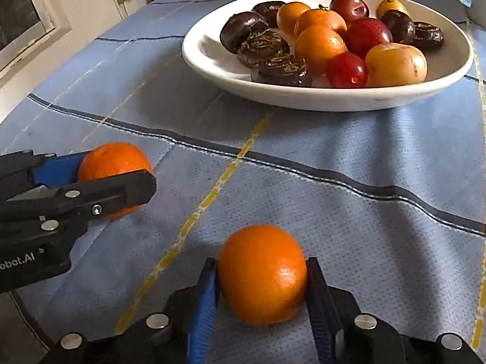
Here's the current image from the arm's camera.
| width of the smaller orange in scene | 34 mm |
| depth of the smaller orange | 100 mm |
